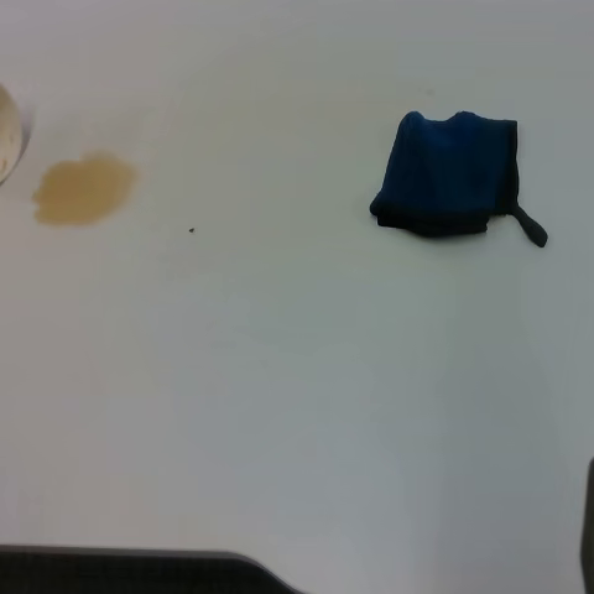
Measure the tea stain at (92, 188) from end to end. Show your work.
Actual span ≈ 7.4 cm
Opposite edges: (38, 188), (131, 188)
Span in the image = 131 − 38 = 93 px
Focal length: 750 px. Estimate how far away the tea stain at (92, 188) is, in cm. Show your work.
Distance = focal length × actual span ÷ span in the image = 750 × 7.4 ÷ 93 = 59.7 cm
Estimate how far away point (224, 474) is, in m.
0.483
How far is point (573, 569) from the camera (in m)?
0.451
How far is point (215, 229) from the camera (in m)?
0.588
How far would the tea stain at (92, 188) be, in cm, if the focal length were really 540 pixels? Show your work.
Distance = focal length × actual span ÷ span in the image = 540 × 7.4 ÷ 93 = 43.0 cm
